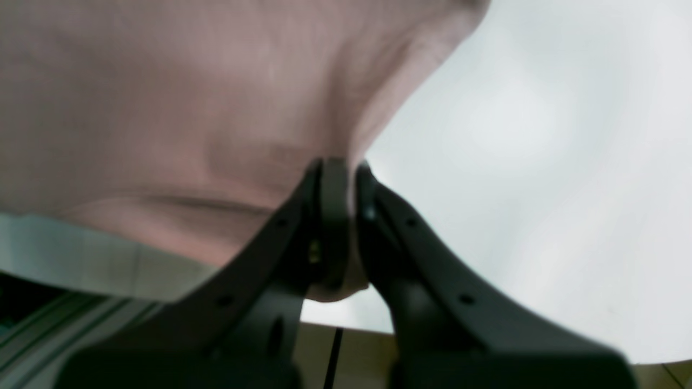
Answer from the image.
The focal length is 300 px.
From the camera, how far is the surface at (x=179, y=33)?
a) 0.06 meters
b) 0.10 meters
c) 0.04 meters
d) 0.16 meters
d) 0.16 meters
Which has more distance from the camera: the surface at (x=463, y=207) or the surface at (x=185, y=116)?
a) the surface at (x=463, y=207)
b) the surface at (x=185, y=116)
a) the surface at (x=463, y=207)
The surface at (x=176, y=118): less than 0.09 meters from camera?
a) Yes
b) No
b) No
